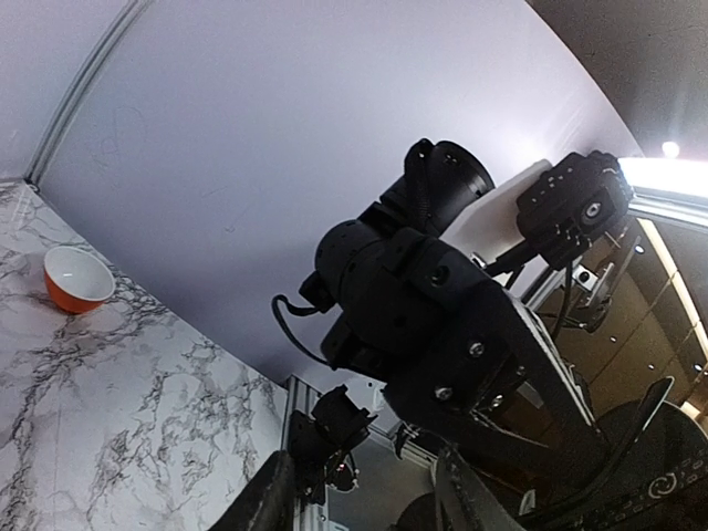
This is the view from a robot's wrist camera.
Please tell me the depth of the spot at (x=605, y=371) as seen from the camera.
275 centimeters
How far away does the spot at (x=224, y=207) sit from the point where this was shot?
66 centimeters
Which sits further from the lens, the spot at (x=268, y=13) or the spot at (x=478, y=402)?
The spot at (x=268, y=13)
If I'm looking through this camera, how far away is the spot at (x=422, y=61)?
62 centimeters
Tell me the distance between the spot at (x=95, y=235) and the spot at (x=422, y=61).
74 centimeters
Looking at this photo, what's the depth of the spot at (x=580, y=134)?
68 centimeters
